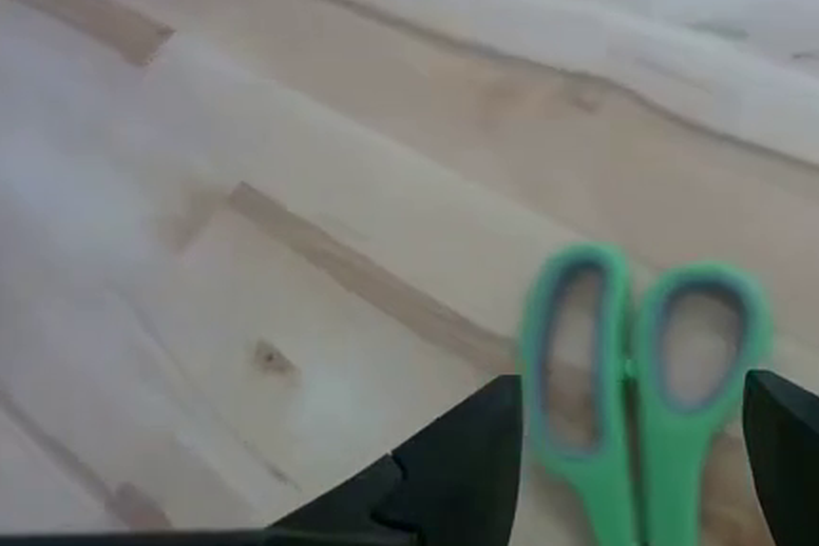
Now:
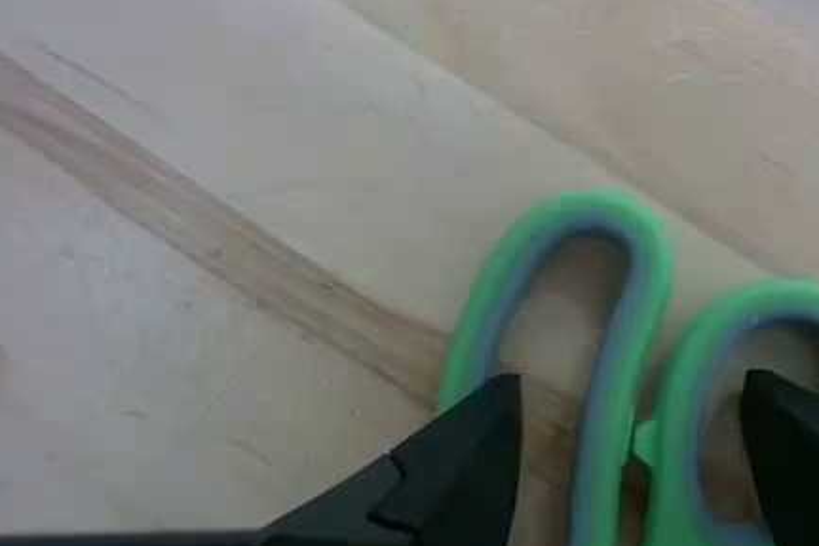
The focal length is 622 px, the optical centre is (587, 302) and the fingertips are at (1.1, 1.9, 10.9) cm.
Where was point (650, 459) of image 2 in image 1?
[634, 376]
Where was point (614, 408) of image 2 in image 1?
[610, 359]
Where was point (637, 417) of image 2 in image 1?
[624, 357]
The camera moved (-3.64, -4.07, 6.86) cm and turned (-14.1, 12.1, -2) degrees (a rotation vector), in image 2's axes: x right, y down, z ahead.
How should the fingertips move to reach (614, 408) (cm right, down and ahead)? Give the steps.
Same point in image 1: (610, 359)
Lens distortion: small
With the camera's turn undone = (610, 359) rotated by (14.1, -12.1, 2) degrees = (477, 203)
Shift in y = 203 - 408 = -205 px
Pixels from centre = 203 - 302 = -99 px
Depth = (focal length × move down - pixels from centre × move ahead) / shift = (622 × (-4.07) - (-99) × 6.86) / (-205) = (-2531.54 - (-679.14)) / (-205) = -1852.4 / (-205) = 9.0 cm
Right of the camera = (x - centre x) × depth / focal length = (614 - 587) × 9.0 / 622 = 0.4 cm
Down from the camera = (y - centre y) × depth / focal length = (408 - 302) × 9.0 / 622 = 1.5 cm
From the fingertips = (right, down, depth) - fingertips = (0.4, 1.5, 9.0) - (1.1, 1.9, 10.9) = (-0.7, -0.4, -1.9) cm
Is that point where the fingertips would close? yes
